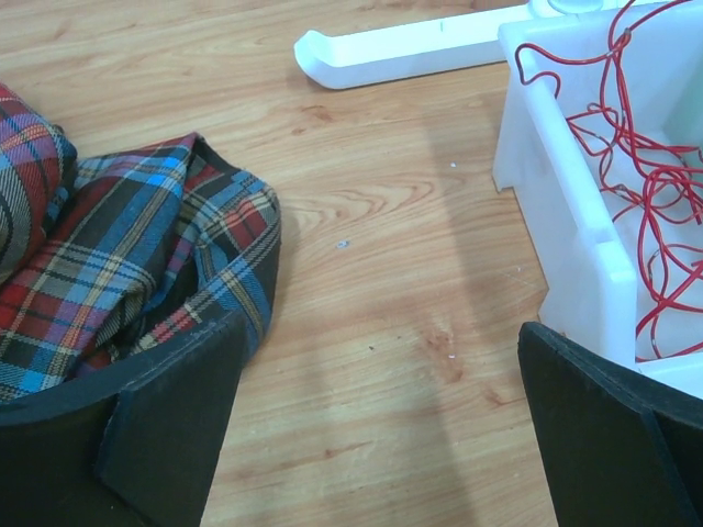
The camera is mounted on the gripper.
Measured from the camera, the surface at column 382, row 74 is 316 mm away.
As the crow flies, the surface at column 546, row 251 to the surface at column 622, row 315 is 77 mm.
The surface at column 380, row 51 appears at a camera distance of 308 mm.
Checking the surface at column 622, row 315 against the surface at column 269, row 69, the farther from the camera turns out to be the surface at column 269, row 69.
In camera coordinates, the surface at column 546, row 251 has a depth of 220 mm.
